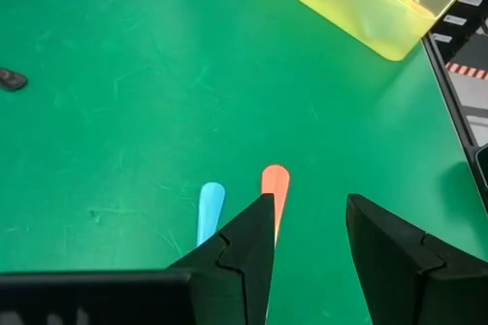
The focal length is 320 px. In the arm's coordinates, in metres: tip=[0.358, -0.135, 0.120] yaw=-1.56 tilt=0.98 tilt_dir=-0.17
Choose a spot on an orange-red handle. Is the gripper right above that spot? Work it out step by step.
Orange-red handle: pixel (275, 181)
Spot straight below the gripper: (253, 284)
Error right in the picture ≈ 0.013 m
Error up in the picture ≈ 0.077 m
Picture right, in the arm's axes = (cos(yaw), sin(yaw)) = (cos(-1.56), sin(-1.56)) = (0.011, -1.000)
Picture up, in the arm's axes = (-sin(yaw), cos(yaw)) = (1.000, 0.011)
Move = error right · picture right + error up · picture up = 0.013 · (0.011, -1.000) + 0.077 · (1.000, 0.011) = (0.077, -0.012) m
New position = tip + move = (0.358, -0.135) + (0.077, -0.012) = (0.435, -0.147) m
Distance to move = √(0.077² + (-0.012)²) = 0.078 m
Lined up (within 0.02 m)? 0.078 ≥ 0.02, so no
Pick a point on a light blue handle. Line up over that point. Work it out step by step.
Light blue handle: pixel (211, 206)
Spot straight below the gripper: (253, 284)
Error right in the picture ≈ -0.033 m
Error up in the picture ≈ 0.050 m
Picture right, in the arm's axes = (cos(yaw), sin(yaw)) = (cos(-1.56), sin(-1.56)) = (0.011, -1.000)
Picture up, in the arm's axes = (-sin(yaw), cos(yaw)) = (1.000, 0.011)
Move = error right · picture right + error up · picture up = -0.033 · (0.011, -1.000) + 0.050 · (1.000, 0.011) = (0.050, 0.034) m
New position = tip + move = (0.358, -0.135) + (0.050, 0.034) = (0.408, -0.101) m
Distance to move = √(0.050² + 0.034²) = 0.060 m
Lined up before moving (within 0.02 m)? 0.060 ≥ 0.02, so no
